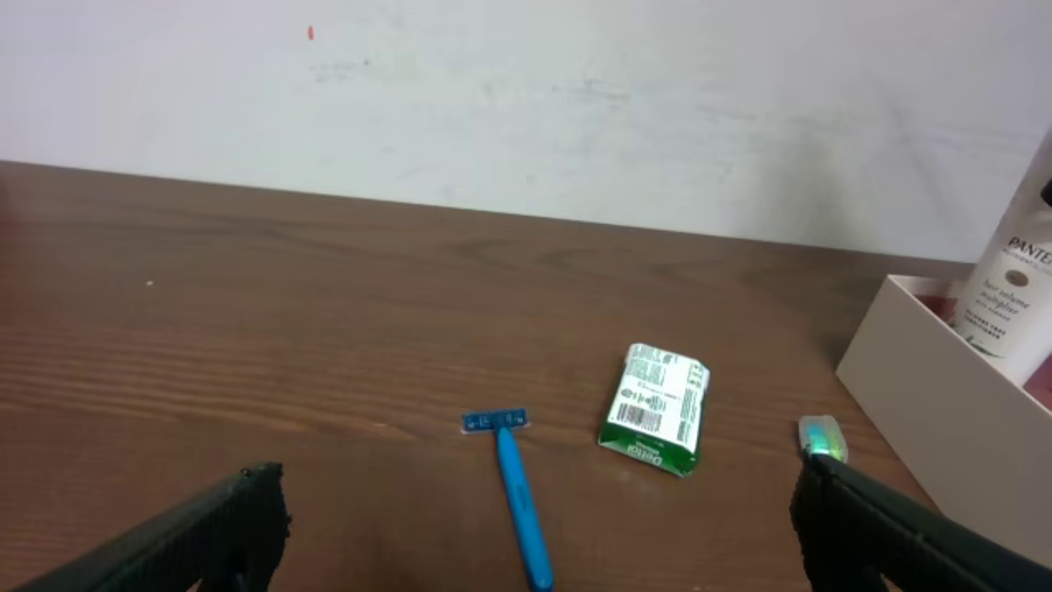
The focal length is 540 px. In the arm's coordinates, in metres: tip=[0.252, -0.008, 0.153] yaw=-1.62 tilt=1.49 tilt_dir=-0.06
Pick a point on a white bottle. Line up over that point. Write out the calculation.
White bottle: at (1003, 311)
Going straight down, the gripper lands: below the image
Offset right in the image ~ 0.282 m
Offset up in the image ~ 0.193 m
Image right, in the arm's axes = (cos(yaw), sin(yaw)) = (cos(-1.62), sin(-1.62)) = (-0.049, -0.999)
Image up, in the arm's axes = (-sin(yaw), cos(yaw)) = (0.999, -0.049)
Move = offset right * image right + offset up * image up = 0.282 * (-0.049, -0.999) + 0.193 * (0.999, -0.049) = (0.179, -0.291) m
Goal = tip + move = (0.252, -0.008) + (0.179, -0.291) = (0.431, -0.299) m
Length of the move = sqrt(0.179**2 + (-0.291)**2) = 0.342 m
Lined up before the move (within 0.02 m)? 0.342 >= 0.02, so no
